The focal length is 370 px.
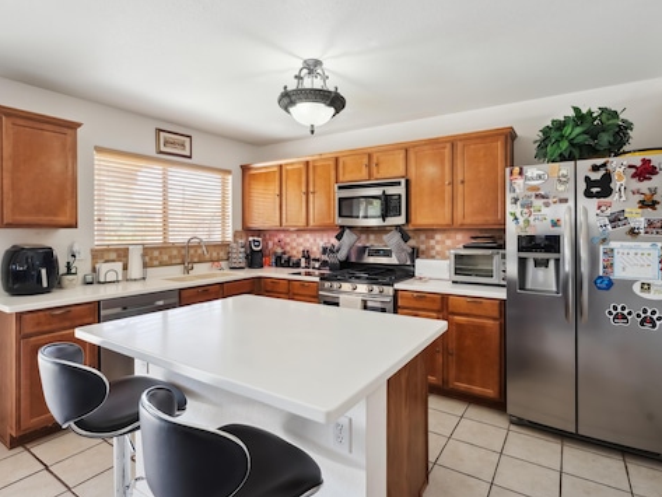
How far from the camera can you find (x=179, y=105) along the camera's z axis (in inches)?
134

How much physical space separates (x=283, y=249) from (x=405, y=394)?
354 cm

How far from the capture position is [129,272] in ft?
11.6

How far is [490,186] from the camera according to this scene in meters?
3.13

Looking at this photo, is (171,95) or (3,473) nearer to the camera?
(3,473)

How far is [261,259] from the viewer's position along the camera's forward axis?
473 centimetres

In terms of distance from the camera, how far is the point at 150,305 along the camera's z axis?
3.12 m

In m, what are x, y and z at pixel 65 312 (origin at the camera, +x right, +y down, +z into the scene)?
(-1.88, 0.45, 2.61)

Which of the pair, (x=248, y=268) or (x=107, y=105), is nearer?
(x=107, y=105)

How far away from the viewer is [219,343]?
56.5 inches

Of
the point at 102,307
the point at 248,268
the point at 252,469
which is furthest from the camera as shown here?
the point at 248,268

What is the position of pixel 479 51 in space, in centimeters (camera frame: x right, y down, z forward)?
(98, -130, 237)

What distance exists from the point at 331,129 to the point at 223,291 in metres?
2.21

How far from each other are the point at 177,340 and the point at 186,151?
3.20 meters

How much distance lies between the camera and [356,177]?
12.7ft

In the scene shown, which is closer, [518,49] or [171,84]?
[518,49]

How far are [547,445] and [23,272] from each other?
384 centimetres

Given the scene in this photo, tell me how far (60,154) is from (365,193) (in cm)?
264

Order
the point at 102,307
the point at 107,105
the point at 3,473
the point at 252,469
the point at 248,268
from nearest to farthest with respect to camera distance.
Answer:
the point at 252,469
the point at 3,473
the point at 102,307
the point at 107,105
the point at 248,268

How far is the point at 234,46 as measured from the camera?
2315 mm

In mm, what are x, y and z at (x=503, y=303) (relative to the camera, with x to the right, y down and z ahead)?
(1320, 416, 2800)

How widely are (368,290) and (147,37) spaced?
254 cm

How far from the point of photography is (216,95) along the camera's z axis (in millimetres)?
3158
